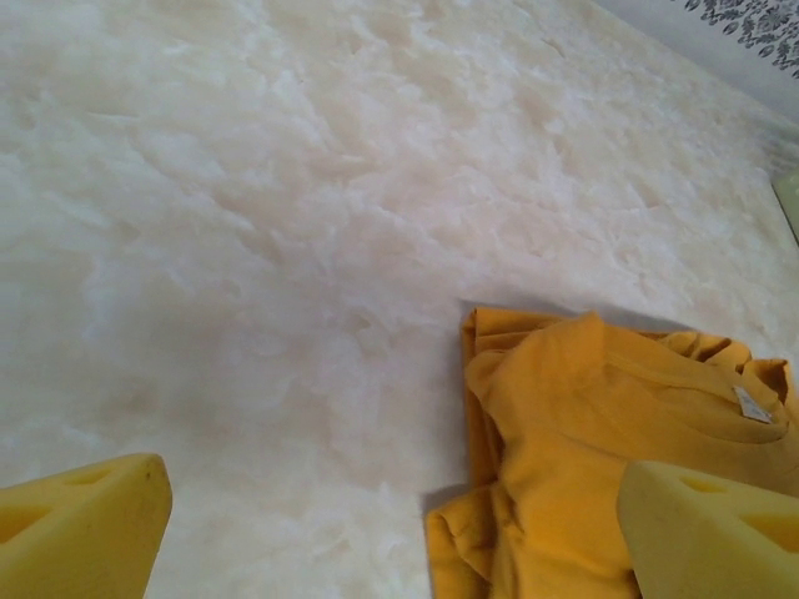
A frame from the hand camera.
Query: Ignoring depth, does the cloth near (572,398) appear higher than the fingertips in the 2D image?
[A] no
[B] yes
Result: B
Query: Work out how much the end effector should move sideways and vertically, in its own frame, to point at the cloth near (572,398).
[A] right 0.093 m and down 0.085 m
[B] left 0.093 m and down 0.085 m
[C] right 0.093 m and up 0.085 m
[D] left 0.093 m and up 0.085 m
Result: A
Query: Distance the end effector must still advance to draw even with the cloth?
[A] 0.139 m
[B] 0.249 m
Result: A
